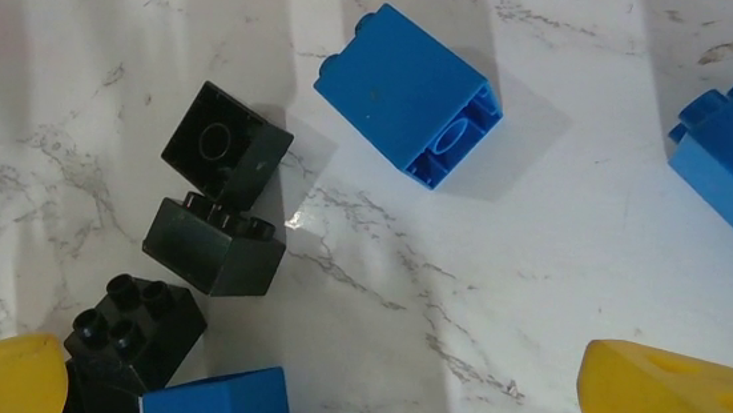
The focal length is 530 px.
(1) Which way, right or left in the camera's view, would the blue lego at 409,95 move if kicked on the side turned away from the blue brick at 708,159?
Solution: right
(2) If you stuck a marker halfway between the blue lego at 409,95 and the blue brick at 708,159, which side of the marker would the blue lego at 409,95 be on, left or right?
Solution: left
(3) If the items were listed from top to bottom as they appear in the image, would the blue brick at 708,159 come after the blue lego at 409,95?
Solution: yes
